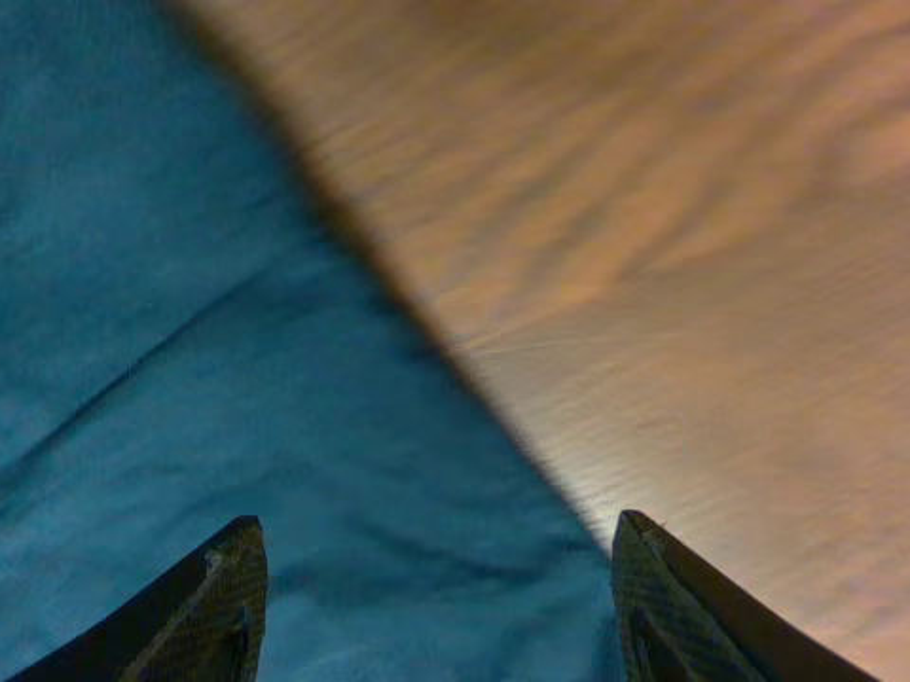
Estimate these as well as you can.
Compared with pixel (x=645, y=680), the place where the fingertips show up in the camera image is higher.
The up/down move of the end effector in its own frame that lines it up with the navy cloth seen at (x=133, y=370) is 3.7 centimeters down.
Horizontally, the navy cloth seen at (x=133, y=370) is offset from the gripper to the left.
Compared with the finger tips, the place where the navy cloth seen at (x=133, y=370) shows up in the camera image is higher.
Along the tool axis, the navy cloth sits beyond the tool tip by 13.5 centimeters.
